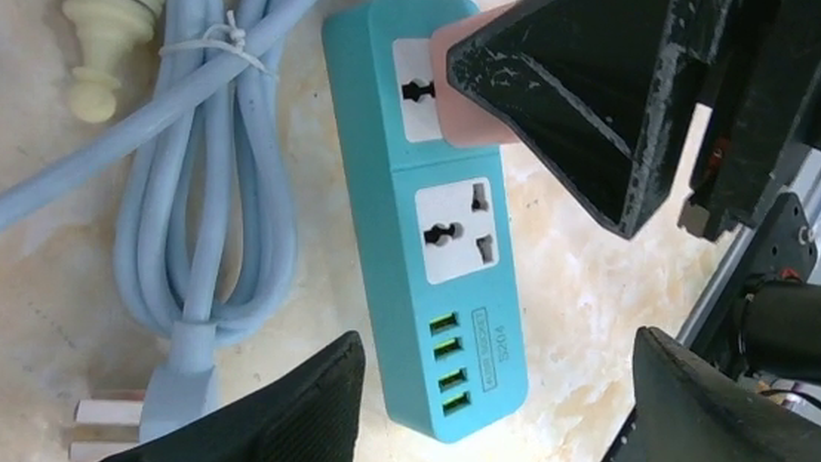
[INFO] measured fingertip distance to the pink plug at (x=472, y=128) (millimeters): 94
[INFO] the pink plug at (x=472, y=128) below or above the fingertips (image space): above
